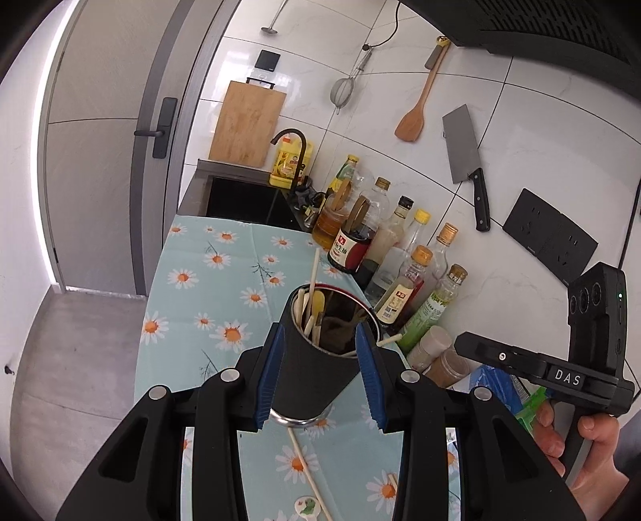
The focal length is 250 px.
<question>Which of the surface at 163,144 and the surface at 212,406 is at the front, depth-wise?</question>
<answer>the surface at 212,406</answer>
<question>What's the camera depth reading for the surface at 433,260?</question>
<answer>442mm</answer>
<question>what is distance of the surface at 189,368 to the camera</question>
<answer>293mm</answer>
<question>How far back from the lens is the surface at 291,61?</question>
<answer>778mm</answer>
<question>is the surface at 459,287 further away than 1000mm from cam
Return a boolean.</question>
<answer>false</answer>
